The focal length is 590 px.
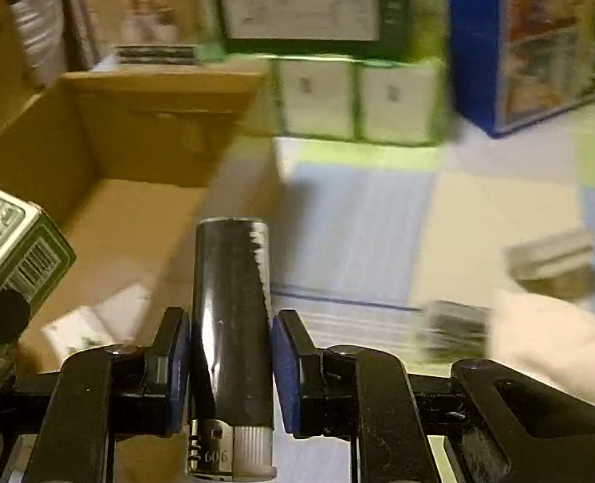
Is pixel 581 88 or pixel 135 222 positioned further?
pixel 581 88

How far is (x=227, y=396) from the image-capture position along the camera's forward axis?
0.131 m

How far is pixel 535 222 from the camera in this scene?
1.697ft

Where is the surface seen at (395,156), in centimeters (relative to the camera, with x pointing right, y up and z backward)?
(10.2, 8.6, -61.0)

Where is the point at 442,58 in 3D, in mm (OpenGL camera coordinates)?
(150, 182, -576)

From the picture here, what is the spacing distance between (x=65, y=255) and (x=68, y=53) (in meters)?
1.794

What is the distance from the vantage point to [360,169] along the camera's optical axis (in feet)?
1.970

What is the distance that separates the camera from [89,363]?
93mm

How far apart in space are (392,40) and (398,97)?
6.0 centimetres

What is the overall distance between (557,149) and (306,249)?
0.973 feet

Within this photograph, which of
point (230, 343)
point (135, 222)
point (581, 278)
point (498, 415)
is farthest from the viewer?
point (135, 222)

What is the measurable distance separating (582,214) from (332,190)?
24.4 centimetres

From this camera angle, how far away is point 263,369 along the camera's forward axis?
137mm

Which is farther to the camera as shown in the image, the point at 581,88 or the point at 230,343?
the point at 581,88

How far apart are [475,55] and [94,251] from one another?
430mm

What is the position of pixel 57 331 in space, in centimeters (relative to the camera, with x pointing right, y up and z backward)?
(-18.1, -7.2, -42.9)

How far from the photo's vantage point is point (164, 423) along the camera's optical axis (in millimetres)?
97

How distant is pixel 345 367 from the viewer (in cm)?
10.3

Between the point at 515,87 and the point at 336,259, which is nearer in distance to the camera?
the point at 336,259

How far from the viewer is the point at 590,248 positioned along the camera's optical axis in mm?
420

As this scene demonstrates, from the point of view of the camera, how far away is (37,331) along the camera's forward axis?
0.461 m

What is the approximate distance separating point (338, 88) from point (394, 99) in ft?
0.190

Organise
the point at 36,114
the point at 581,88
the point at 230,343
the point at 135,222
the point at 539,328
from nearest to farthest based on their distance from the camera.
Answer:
1. the point at 230,343
2. the point at 539,328
3. the point at 36,114
4. the point at 135,222
5. the point at 581,88
